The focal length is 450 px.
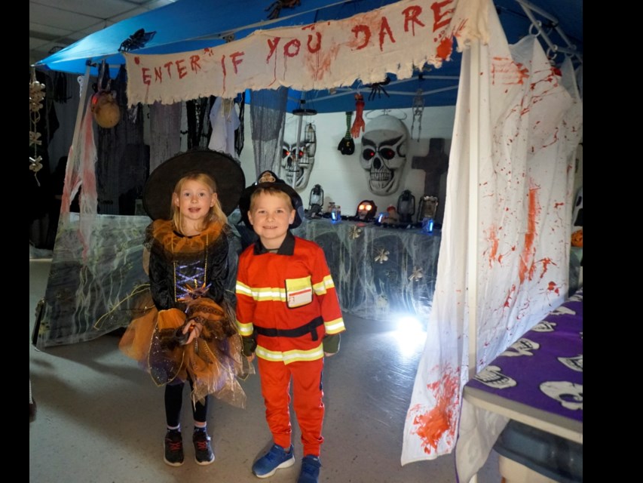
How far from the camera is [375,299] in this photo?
441 cm

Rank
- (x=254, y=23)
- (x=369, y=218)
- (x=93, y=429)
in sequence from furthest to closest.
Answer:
1. (x=369, y=218)
2. (x=254, y=23)
3. (x=93, y=429)

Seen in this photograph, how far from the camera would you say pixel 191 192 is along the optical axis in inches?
79.7

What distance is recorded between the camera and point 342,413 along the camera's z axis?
8.68 ft

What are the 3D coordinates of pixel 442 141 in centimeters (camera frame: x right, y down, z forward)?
(134, -111, 503)

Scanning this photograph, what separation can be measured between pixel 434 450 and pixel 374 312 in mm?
2447

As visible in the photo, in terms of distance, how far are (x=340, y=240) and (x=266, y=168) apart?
4.28 feet

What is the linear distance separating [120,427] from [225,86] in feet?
6.50

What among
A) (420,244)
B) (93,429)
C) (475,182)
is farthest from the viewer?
(420,244)

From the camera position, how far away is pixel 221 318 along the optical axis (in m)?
2.07

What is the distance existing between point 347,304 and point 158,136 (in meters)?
2.41

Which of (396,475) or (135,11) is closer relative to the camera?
(396,475)

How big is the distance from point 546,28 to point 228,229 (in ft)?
7.24

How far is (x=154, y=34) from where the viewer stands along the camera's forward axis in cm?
330

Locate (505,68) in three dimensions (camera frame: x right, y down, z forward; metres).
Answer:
(0.76, -0.72, 1.88)

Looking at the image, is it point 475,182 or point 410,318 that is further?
point 410,318

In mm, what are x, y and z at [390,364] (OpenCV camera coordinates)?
(516, 923, 3397)

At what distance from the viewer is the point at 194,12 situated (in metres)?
3.33

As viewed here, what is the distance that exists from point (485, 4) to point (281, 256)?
1.26m

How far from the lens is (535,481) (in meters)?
1.32

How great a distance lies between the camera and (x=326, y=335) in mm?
2027

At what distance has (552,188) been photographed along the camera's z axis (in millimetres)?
2867

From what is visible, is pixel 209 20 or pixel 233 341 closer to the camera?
pixel 233 341
